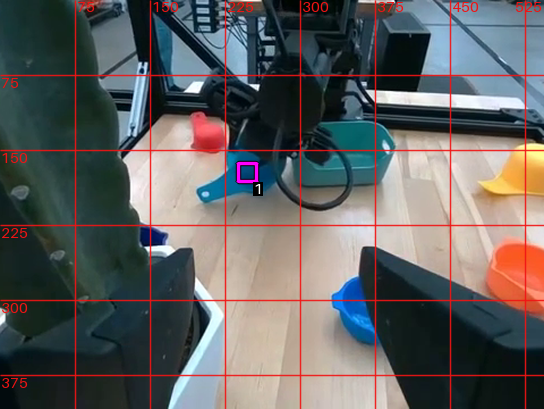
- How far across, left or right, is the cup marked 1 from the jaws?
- Left 1.0 centimetres.
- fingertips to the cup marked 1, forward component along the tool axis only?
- 40.0 centimetres.
